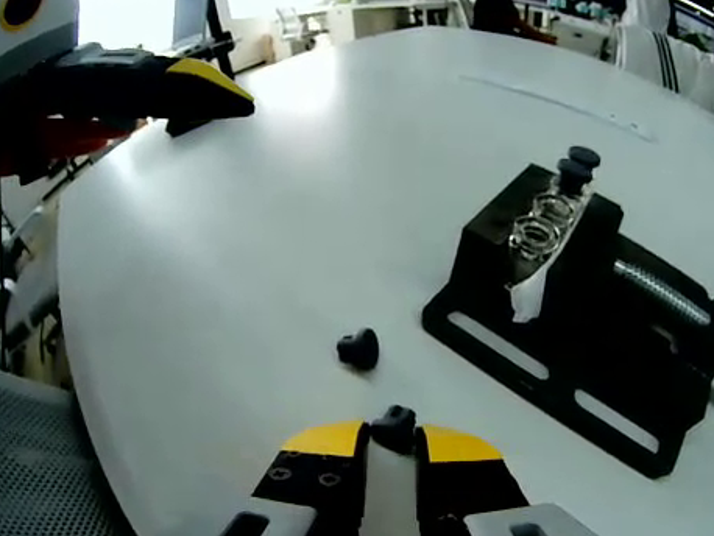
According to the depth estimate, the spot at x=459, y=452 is 0.082 m from the camera.
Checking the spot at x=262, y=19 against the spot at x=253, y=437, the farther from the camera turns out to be the spot at x=262, y=19.
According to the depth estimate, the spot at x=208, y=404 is 0.142 m from the camera.
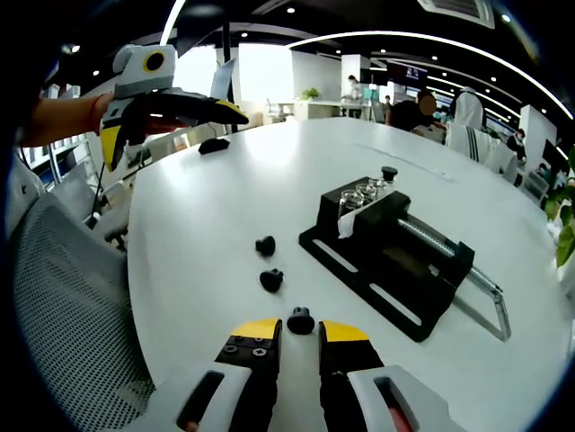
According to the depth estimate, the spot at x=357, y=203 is 0.154 m from the camera.
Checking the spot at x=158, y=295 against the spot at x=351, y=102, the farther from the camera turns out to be the spot at x=351, y=102.
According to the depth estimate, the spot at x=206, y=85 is 2.841 m from the camera.
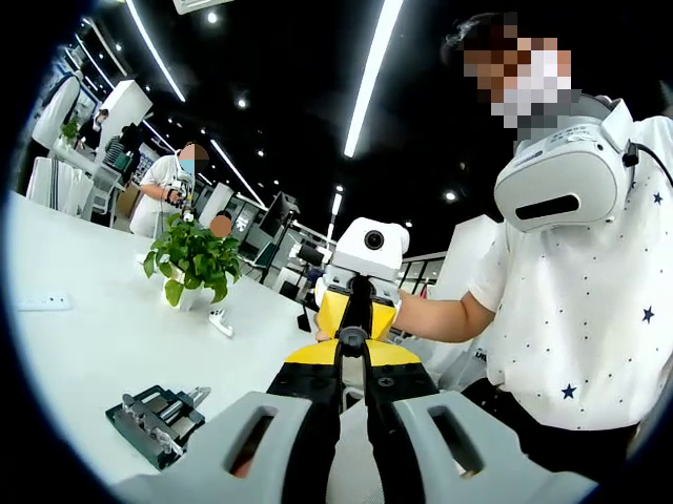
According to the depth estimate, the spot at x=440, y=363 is 1.841 m from the camera.
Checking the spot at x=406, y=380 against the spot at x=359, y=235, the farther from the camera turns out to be the spot at x=359, y=235.
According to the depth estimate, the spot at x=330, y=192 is 4.555 m from the camera.
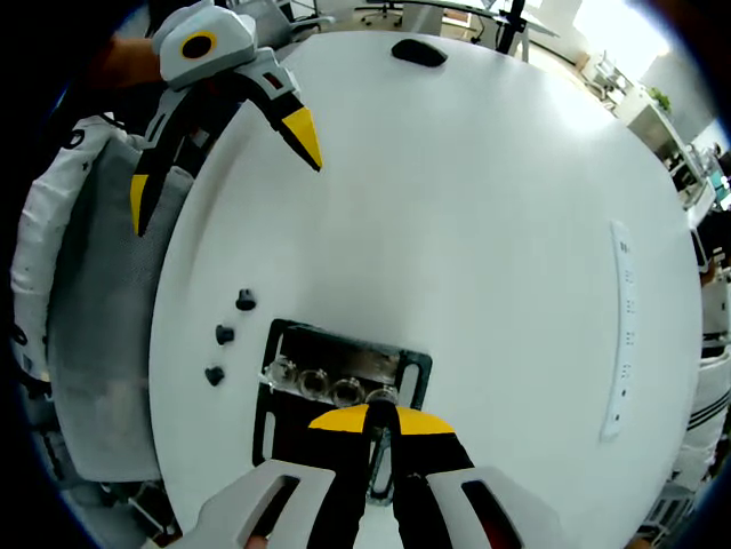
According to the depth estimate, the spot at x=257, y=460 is 0.170 m from the camera.
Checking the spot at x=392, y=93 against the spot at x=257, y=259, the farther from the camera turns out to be the spot at x=392, y=93.
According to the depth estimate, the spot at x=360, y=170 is 0.221 m from the camera.
